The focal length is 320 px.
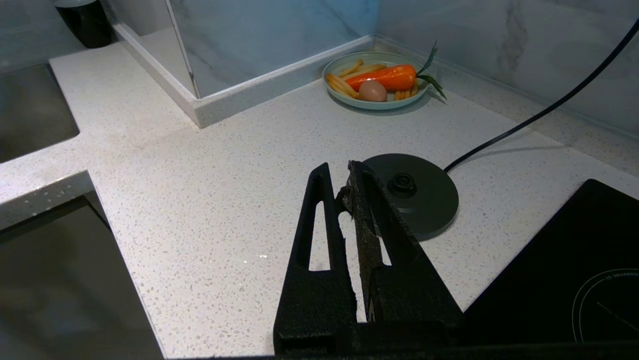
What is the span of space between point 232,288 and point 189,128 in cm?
31.5

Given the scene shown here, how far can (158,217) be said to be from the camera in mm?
410

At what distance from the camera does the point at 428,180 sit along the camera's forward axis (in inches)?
16.46

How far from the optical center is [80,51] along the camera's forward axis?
0.771 m

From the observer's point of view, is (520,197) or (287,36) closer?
(520,197)

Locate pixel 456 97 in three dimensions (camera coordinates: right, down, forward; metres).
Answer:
(0.243, -0.152, 0.578)

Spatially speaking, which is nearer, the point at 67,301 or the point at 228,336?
the point at 228,336

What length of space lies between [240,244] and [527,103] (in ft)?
1.620

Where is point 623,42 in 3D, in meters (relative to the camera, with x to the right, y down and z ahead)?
(0.350, -0.162, 0.371)

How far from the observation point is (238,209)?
1.357ft

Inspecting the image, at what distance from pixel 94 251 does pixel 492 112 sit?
745 millimetres

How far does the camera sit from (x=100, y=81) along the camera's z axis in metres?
0.664

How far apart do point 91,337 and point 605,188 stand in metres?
0.973

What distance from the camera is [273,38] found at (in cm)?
54.8

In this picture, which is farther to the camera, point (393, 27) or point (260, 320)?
point (393, 27)

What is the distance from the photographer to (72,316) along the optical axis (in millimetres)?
629

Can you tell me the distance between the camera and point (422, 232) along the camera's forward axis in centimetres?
36.8

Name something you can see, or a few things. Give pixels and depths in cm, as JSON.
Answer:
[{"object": "dark hob", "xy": [574, 279], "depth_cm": 33.2}]
